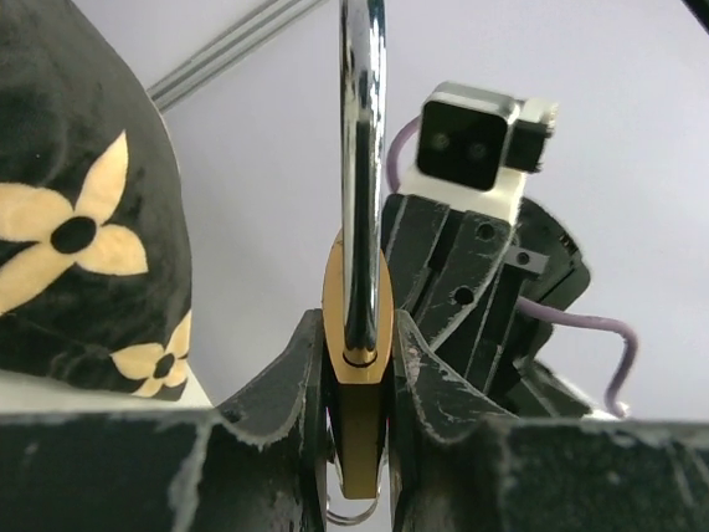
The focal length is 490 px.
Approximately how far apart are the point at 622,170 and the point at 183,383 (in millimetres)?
656

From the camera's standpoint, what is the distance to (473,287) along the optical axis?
191 millimetres

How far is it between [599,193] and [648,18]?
26.6cm

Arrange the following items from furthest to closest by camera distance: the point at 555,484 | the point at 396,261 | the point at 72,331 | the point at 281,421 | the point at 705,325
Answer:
the point at 705,325
the point at 72,331
the point at 396,261
the point at 281,421
the point at 555,484

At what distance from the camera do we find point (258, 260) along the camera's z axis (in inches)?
30.09

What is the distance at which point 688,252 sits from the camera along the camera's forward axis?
658mm

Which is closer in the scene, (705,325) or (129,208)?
(129,208)

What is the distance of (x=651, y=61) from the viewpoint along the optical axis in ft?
2.21

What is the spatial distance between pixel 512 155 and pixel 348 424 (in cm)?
16.5

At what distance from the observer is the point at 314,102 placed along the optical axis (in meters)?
0.77

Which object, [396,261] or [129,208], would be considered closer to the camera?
[396,261]

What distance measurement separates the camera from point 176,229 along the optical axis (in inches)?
19.66

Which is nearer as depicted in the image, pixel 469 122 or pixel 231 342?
pixel 469 122

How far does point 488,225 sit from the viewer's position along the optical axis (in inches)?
8.17

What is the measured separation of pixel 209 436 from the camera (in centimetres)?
3.4

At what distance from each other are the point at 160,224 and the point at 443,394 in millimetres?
432

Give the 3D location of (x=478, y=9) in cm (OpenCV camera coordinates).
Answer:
(18.6, -38.4, 70.9)

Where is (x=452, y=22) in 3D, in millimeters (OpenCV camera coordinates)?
(147, -365, 714)

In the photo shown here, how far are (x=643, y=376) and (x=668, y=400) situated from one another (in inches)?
1.83

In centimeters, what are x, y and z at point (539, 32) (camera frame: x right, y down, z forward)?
(27.3, -34.4, 69.6)

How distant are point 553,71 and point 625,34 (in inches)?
4.53

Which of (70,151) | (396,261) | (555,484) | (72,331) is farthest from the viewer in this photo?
(72,331)

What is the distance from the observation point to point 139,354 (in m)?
0.49
